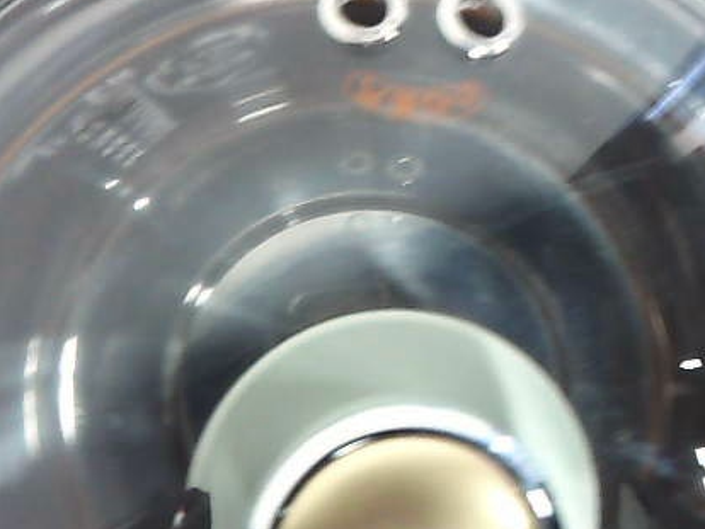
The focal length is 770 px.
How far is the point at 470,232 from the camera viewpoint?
0.267 m

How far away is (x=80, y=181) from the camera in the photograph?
20.1 centimetres

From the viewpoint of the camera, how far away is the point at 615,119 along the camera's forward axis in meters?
0.185

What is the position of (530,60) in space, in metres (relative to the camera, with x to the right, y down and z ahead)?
(0.040, -0.046, 0.174)

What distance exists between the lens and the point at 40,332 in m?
0.221

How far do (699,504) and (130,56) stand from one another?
197 millimetres

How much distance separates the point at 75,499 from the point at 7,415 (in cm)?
4.0

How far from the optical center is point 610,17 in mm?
165

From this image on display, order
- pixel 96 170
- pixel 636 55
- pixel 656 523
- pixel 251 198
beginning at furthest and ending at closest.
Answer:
pixel 251 198, pixel 96 170, pixel 636 55, pixel 656 523

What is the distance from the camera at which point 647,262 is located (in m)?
0.234

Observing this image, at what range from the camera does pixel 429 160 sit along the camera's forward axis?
249 mm

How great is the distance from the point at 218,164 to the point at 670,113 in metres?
0.122

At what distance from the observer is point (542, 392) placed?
13.1 cm

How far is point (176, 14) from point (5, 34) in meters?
0.033

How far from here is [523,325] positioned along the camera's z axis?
268 mm

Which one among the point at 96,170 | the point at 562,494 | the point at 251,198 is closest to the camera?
the point at 562,494

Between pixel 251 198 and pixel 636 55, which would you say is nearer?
pixel 636 55

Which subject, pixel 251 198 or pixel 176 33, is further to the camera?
pixel 251 198

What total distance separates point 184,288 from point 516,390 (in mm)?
158

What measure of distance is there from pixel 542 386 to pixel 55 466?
0.537 feet

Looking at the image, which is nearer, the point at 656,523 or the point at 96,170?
the point at 656,523

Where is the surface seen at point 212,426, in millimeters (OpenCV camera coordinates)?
(-24, 28, 136)

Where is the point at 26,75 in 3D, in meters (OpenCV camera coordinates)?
(-0.066, -0.038, 0.169)
